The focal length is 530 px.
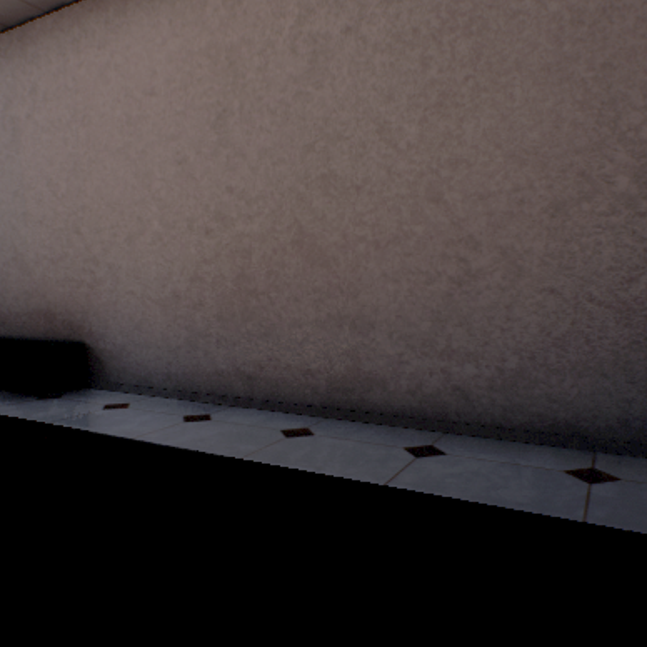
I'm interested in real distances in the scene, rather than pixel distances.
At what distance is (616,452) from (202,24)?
360 cm

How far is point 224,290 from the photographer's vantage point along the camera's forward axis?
371 cm

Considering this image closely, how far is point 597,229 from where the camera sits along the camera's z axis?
259cm

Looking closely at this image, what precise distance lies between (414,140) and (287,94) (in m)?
0.91

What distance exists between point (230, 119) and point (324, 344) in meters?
1.61

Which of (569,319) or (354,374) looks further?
(354,374)

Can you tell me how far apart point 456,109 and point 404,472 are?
6.23 ft

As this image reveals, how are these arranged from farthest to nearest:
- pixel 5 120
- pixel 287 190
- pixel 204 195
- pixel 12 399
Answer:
pixel 5 120, pixel 12 399, pixel 204 195, pixel 287 190

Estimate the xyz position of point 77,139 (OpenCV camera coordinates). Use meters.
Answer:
(-1.96, -1.46, 4.33)

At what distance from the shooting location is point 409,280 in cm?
306

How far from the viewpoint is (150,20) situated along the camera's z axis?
387 centimetres

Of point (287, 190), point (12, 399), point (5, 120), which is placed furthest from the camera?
point (5, 120)

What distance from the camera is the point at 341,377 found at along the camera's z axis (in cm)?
332

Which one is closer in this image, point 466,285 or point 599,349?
point 599,349

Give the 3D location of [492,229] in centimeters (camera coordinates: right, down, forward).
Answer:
(89, -49, 283)

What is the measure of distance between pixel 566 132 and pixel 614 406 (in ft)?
4.42

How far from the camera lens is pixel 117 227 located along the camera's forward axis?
418cm

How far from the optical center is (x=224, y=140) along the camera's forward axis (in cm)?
363

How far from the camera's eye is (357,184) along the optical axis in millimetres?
3181

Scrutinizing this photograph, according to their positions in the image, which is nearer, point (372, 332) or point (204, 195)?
point (372, 332)

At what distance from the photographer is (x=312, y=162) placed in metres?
3.32

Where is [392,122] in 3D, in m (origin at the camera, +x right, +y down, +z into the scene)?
(0.39, -1.12, 3.05)

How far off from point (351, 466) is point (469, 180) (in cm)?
161
